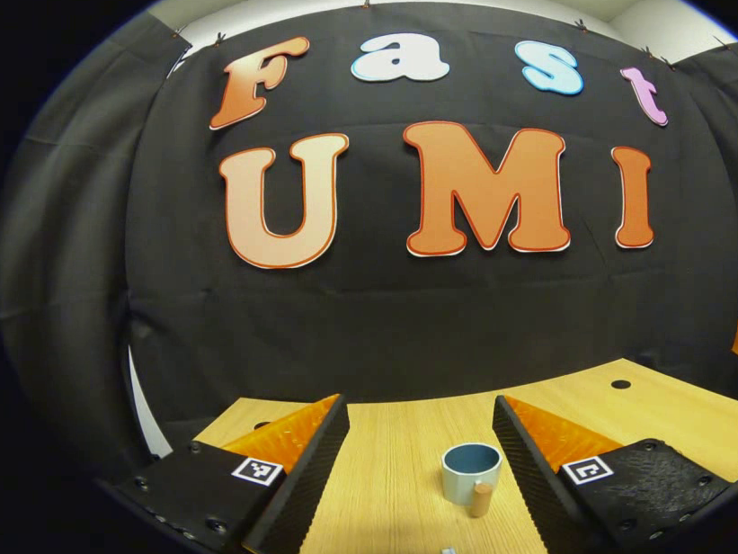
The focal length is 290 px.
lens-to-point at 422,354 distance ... 65 centimeters
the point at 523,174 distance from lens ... 58 centimeters
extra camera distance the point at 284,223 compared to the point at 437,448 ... 25 centimeters
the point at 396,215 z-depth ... 63 centimeters
